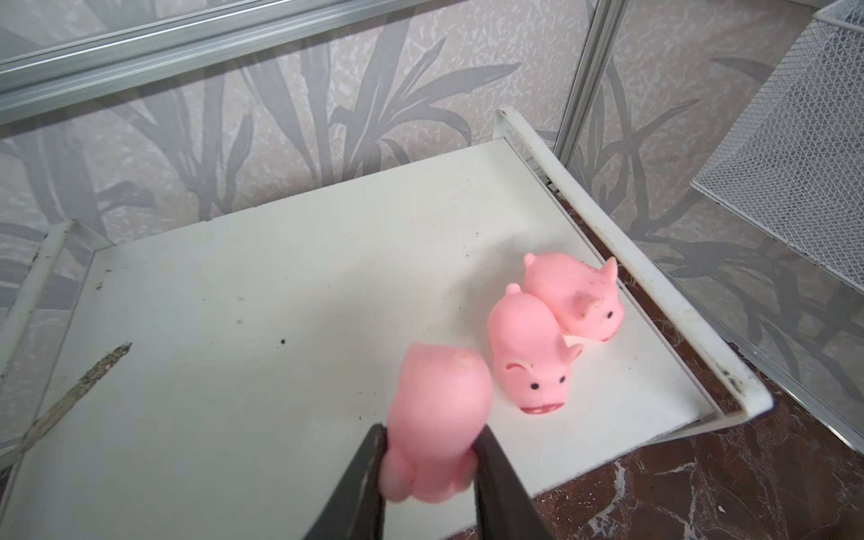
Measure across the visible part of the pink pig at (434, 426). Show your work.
Real size ≈ 2.4 cm
Opposite edges: (387, 414), (476, 437)
Size in pixels = √((476 - 387)² + (437 - 414)²) = 92 px
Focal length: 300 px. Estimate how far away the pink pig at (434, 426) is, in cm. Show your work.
Distance from the camera = focal length · real size / size in pixels = 300 · 2.4 / 92 = 7.8 cm
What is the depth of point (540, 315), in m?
0.129
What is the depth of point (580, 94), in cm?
57.9
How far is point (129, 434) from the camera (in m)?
0.135
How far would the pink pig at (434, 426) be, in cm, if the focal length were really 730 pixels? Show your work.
Distance from the camera = focal length · real size / size in pixels = 730 · 2.4 / 92 = 19.0 cm
